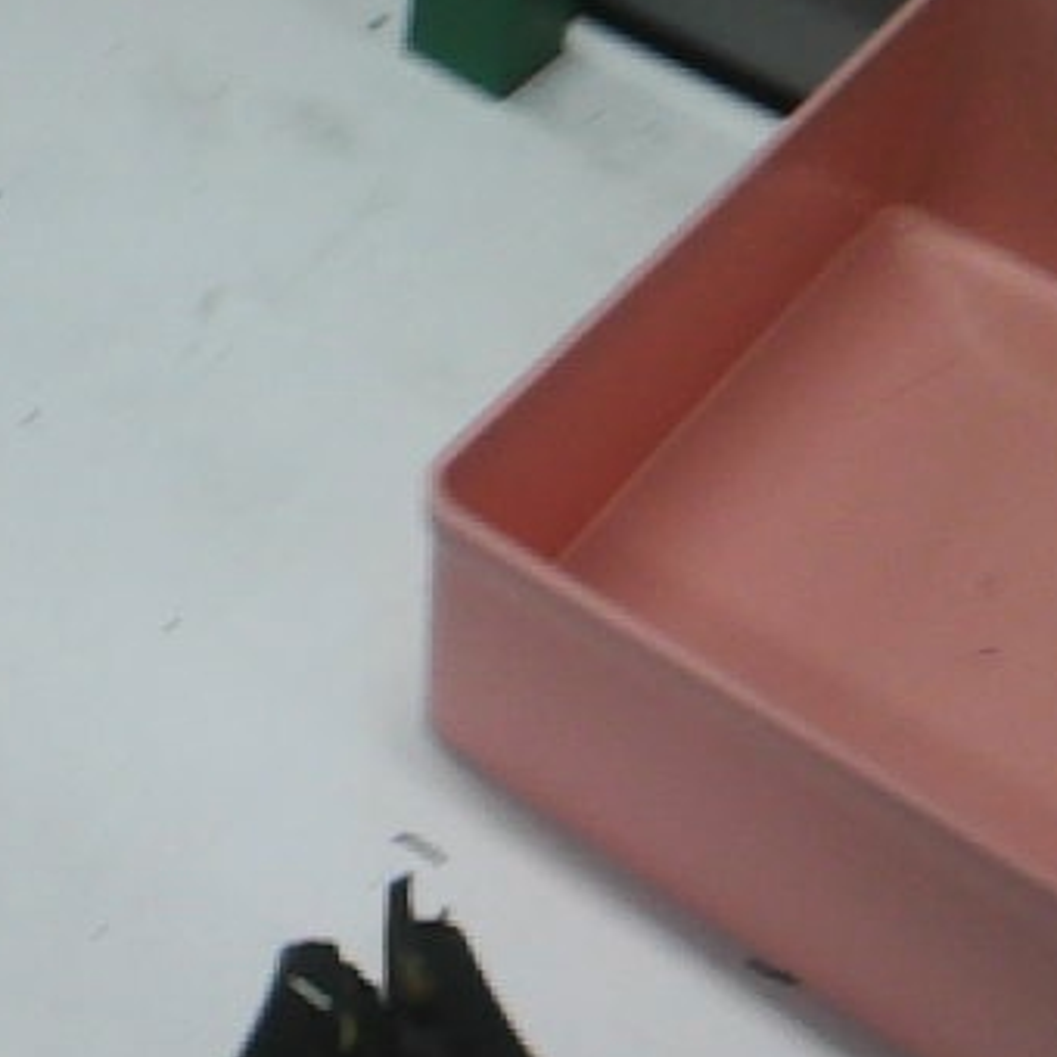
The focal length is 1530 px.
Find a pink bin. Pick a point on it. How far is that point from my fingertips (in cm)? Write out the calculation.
Where the fingertips would meet: at (387, 1055), depth ≈ 11.7 cm
Pink bin: at (893, 579), depth ≈ 47.3 cm
Forward = object depth − fingertip depth = 47.3 − 11.7 = 35.6 cm
Right of the fingertips ≈ 16.5 cm
Down from the fingertips ≈ -4.9 cm
Total distance = √(forward² + right² + down²) = √(35.6² + 16.5² + (-4.9)²) = 39.5 cm
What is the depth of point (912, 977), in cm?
36.0
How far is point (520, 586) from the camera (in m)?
0.350
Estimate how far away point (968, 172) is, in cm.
54.6
